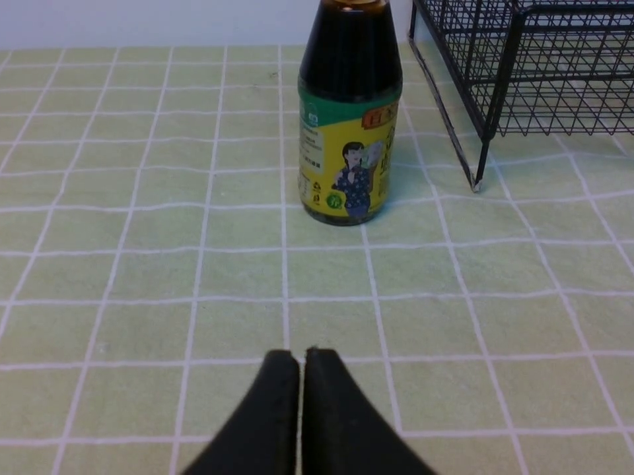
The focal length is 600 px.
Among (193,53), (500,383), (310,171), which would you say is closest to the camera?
(500,383)

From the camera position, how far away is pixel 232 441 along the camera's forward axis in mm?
81

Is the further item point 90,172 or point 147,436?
point 90,172

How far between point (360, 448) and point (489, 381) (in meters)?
0.216

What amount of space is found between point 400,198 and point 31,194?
0.772 feet

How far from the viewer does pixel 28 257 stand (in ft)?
1.088

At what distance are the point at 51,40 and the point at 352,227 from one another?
0.360 m

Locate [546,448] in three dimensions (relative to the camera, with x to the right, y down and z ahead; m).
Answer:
(0.096, 0.089, 0.255)

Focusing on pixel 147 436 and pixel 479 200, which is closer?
pixel 147 436

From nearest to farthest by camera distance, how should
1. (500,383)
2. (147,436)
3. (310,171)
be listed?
(147,436) < (500,383) < (310,171)

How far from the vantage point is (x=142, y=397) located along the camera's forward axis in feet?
0.873

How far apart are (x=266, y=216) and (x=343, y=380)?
0.885ft

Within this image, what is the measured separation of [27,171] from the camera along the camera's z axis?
0.394 meters

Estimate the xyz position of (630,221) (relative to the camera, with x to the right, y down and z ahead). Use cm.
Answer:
(18.6, -1.0, 36.6)

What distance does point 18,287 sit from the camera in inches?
12.39

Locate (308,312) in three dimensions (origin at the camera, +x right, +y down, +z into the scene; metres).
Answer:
(-0.005, 0.039, 0.307)

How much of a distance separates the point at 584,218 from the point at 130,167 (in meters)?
0.291

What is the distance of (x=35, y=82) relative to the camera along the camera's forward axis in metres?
0.490

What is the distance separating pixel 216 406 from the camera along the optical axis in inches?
10.40

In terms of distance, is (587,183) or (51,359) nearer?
(51,359)

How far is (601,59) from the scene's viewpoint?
523 mm

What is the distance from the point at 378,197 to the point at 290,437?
0.910 feet

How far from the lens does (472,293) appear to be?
320 millimetres
